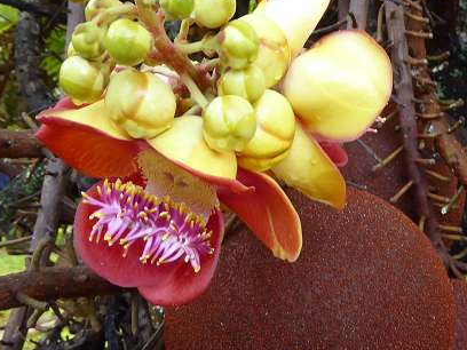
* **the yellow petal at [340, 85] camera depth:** 495 mm
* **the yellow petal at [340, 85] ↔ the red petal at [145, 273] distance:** 116 mm
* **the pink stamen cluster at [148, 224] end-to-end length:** 60 mm
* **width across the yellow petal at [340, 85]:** 42 mm
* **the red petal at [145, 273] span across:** 47 mm
